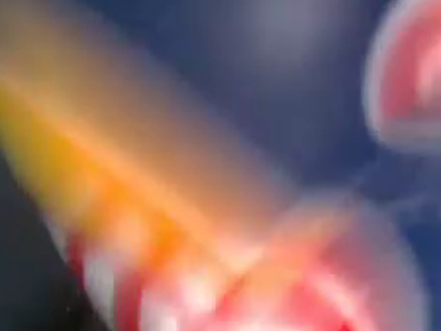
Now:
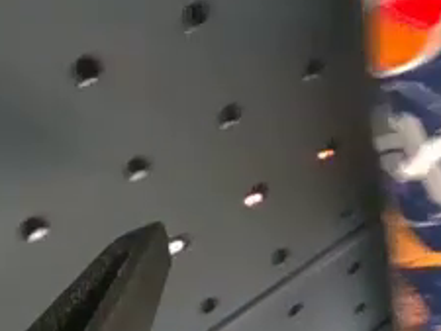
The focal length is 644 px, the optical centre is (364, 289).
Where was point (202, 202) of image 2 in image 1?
out of view
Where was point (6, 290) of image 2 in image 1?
out of view
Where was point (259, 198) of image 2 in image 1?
out of view
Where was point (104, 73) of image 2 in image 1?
out of view
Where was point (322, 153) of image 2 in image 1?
out of view
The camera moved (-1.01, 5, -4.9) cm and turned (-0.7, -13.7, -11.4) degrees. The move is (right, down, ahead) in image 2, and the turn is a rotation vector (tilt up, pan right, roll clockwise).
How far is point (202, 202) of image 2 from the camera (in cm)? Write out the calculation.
Match in image 1: out of view, so can't triangulate
Estimated depth ~ 16.1 cm
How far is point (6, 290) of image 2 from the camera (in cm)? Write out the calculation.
Match in image 1: out of view, so can't triangulate
Estimated depth ~ 13.8 cm
